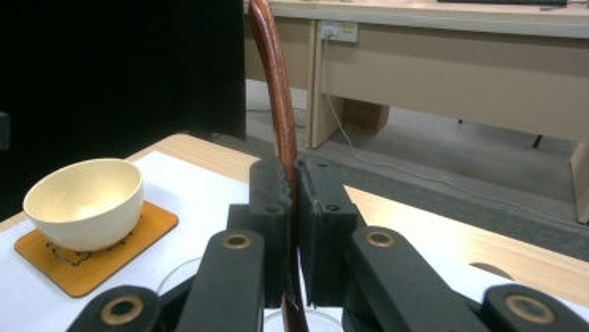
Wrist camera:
If something struck the wooden coaster at [78, 269] on its right as seen in the photo, would the wooden coaster at [78, 269] move toward the middle or the edge of the frame? -> the edge
If the image centre were the origin and the x-axis pointed right, would the wooden coaster at [78, 269]'s x value be positive or negative? -> negative
With pixel x increasing to the right, is the image centre's x minus the cream bowl at [83, 204]'s x-coordinate positive or negative? -> positive
